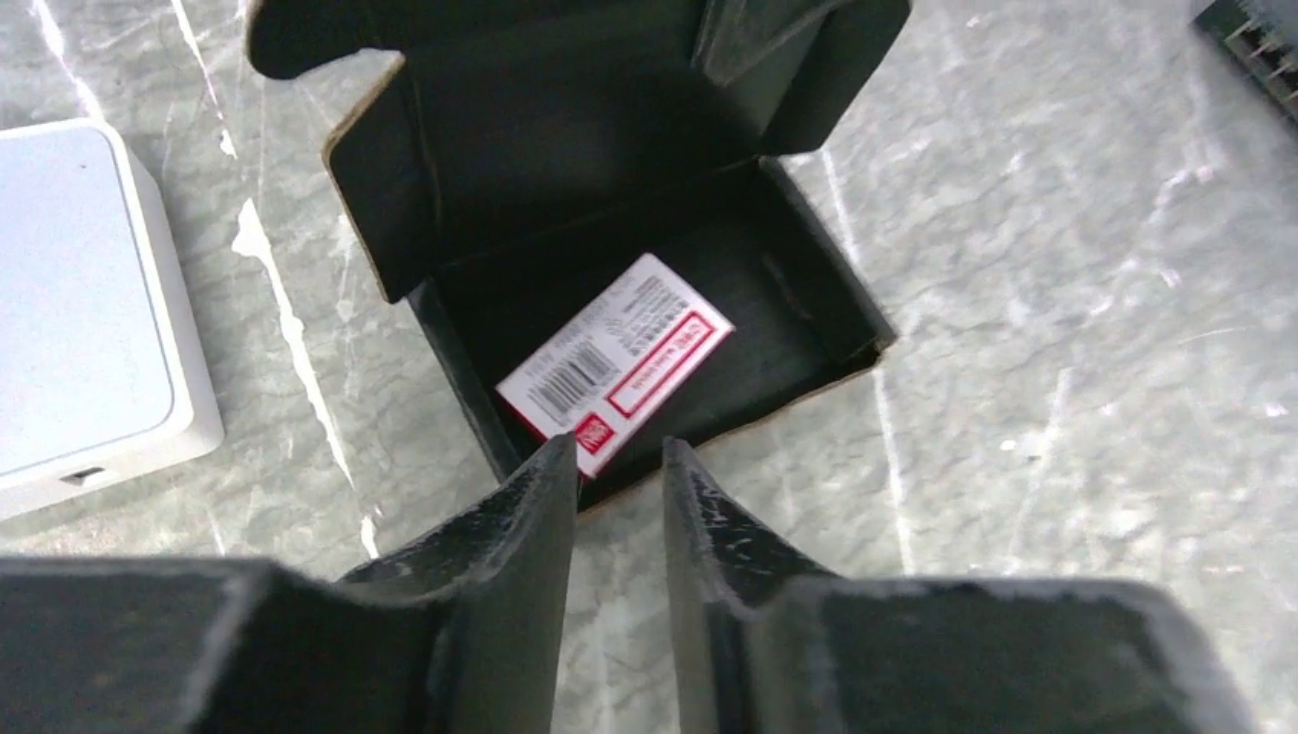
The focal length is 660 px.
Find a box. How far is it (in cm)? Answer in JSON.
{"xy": [110, 416], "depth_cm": 16.5}
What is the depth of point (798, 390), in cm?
22.9
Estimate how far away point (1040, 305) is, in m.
0.269
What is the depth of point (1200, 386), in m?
0.271
